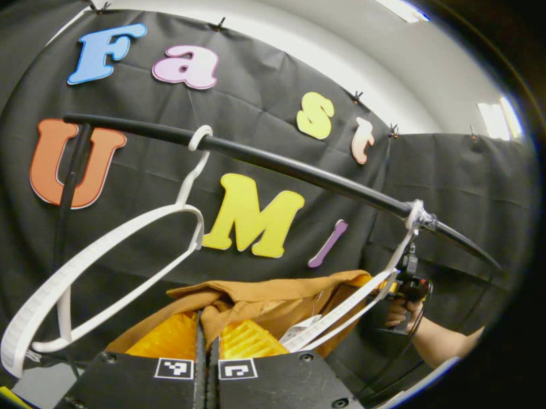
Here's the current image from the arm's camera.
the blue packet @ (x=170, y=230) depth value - no blue packet in this image
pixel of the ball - no ball in this image
black rail pixel - (x=291, y=167)
